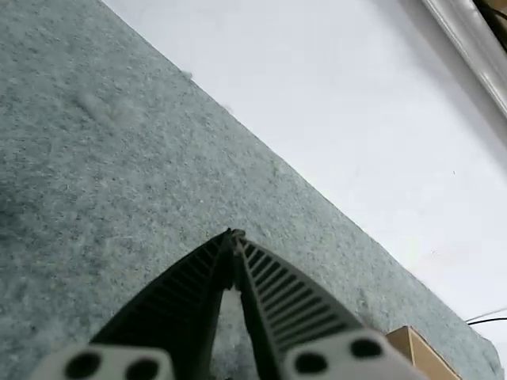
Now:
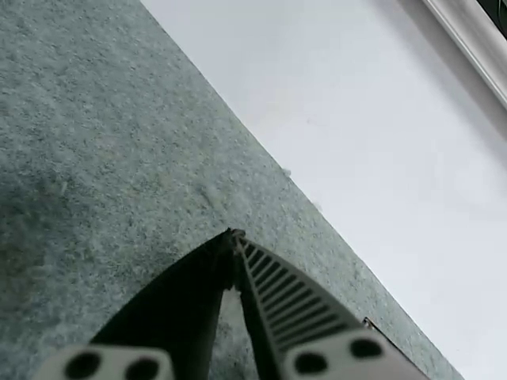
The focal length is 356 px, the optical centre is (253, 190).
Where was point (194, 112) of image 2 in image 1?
[54, 10]
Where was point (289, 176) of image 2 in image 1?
[191, 78]
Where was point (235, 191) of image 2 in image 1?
[124, 99]
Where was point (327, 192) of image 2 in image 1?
[235, 91]
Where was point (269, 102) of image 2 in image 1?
out of view
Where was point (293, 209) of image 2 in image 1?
[200, 114]
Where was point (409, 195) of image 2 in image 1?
[317, 82]
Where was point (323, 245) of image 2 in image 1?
[237, 147]
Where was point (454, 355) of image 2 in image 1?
[372, 228]
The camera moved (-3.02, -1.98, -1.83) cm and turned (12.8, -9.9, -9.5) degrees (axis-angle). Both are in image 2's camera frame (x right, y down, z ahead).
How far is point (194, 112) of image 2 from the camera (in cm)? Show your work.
Match in image 1: (54, 10)
Lens distortion: small
Corrected for the turn = (54, 10) rotated by (-12.8, 9.9, 9.5) degrees = (162, 89)
Shift in x = 162 - 194 = -32 px
Pixels from centre = 162 - 253 = -91 px
Depth = (focal length * move right - pixels from centre * move ahead) / shift = (356 * (-3.02) - (-91) * (-1.83)) / (-32) = (-1075.12 - 166.53) / (-32) = -1241.65 / (-32) = 38.8 cm
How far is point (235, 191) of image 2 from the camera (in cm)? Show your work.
Match in image 1: (124, 99)
Lens distortion: small
Corrected for the turn = (124, 99) rotated by (-12.8, 9.9, 9.5) degrees = (202, 169)
Shift in x = 202 - 235 = -33 px
Pixels from centre = 202 - 253 = -51 px
Depth = (focal length * move right - pixels from centre * move ahead) / shift = (356 * (-3.02) - (-51) * (-1.83)) / (-33) = (-1075.12 - 93.33) / (-33) = -1168.45 / (-33) = 35.4 cm
